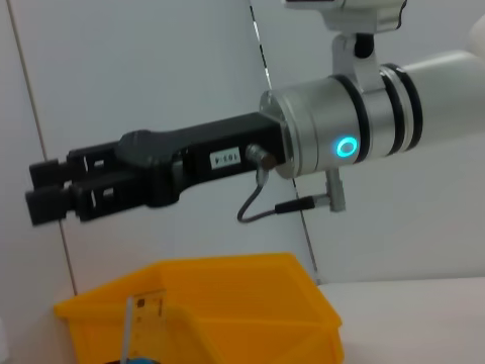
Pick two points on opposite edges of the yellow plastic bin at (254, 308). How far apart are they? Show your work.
Actual size ≈ 25.1 cm
Edge pixels: (56, 308), (331, 308)
Size in the image = 331 - 56 = 275 px
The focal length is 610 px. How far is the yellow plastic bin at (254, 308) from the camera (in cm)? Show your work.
Depth = focal length · actual size / size in the image = 610 · 25.1 / 275 = 55.7 cm
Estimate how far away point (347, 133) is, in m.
0.393
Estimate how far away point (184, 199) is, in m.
0.738
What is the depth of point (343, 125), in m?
0.392
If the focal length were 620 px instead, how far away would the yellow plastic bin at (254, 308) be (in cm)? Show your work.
Depth = focal length · actual size / size in the image = 620 · 25.1 / 275 = 56.6 cm
